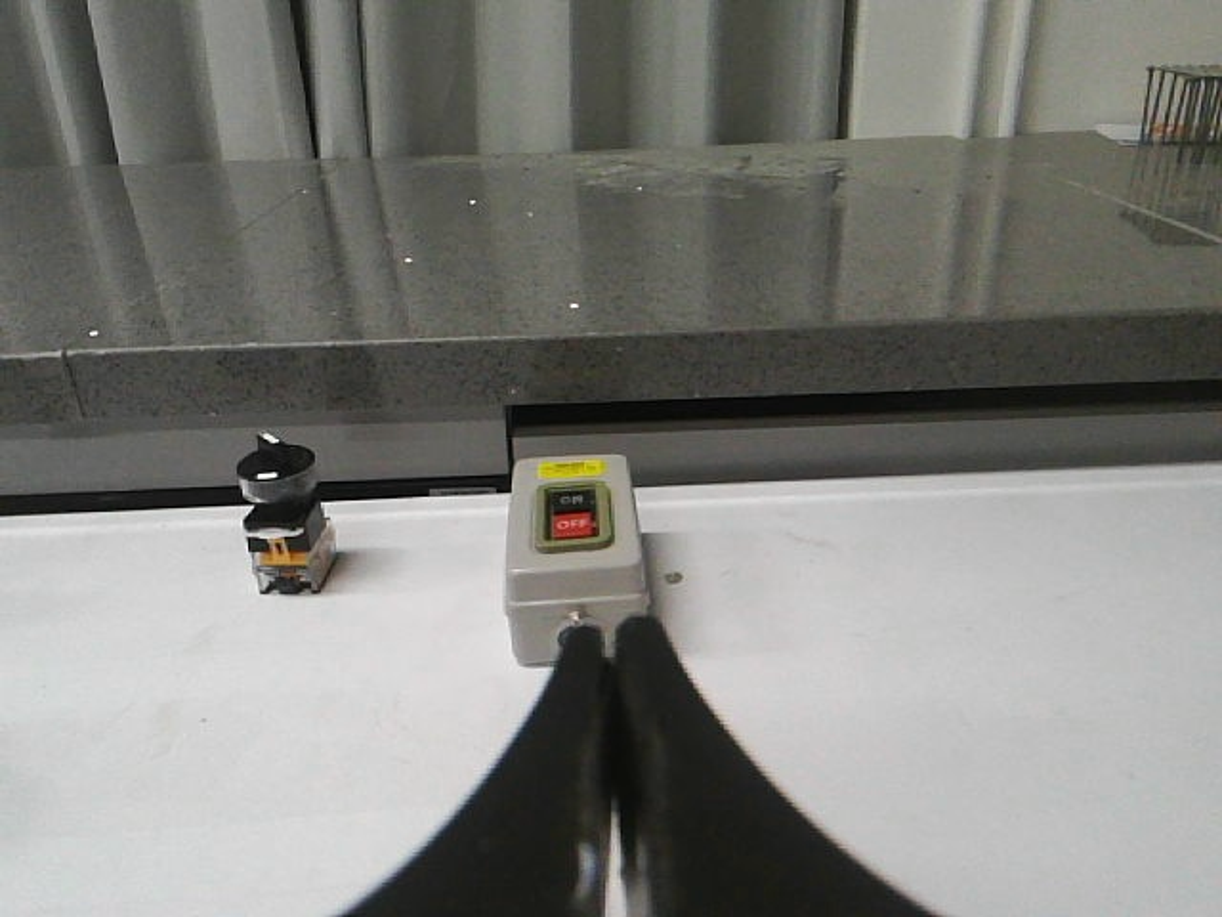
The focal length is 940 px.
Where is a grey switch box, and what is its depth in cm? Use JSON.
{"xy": [575, 575], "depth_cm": 37.9}
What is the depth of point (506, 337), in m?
0.496
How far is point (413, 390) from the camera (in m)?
0.503
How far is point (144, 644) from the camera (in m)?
0.422
